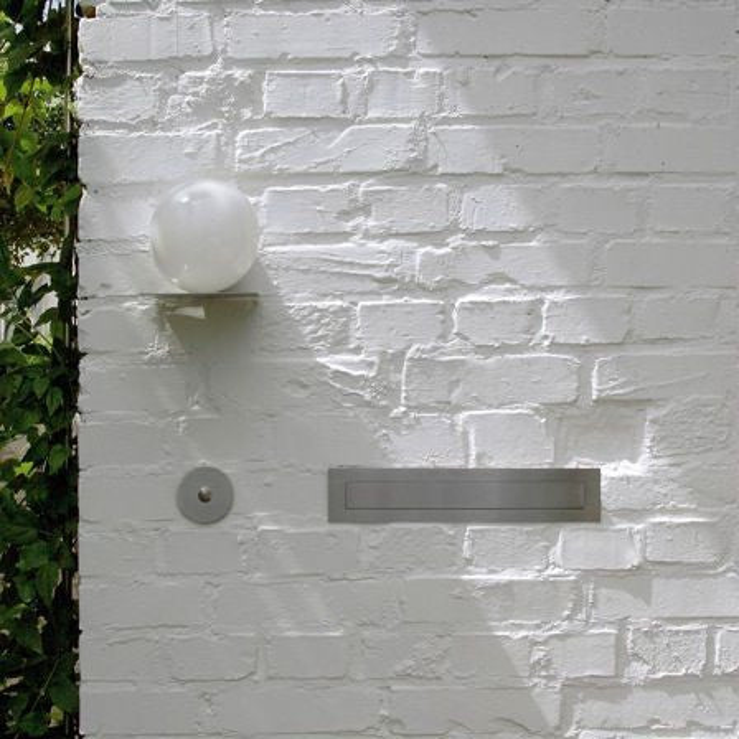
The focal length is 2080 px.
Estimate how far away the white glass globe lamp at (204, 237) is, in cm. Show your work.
Edge pixels: (204, 181), (204, 293)
Actual size ≈ 13.8 cm
Apparent size = 293 - 181 = 112 px
Distance from the camera = focal length · actual size / apparent size = 2080 · 13.8 / 112 = 256.3 cm
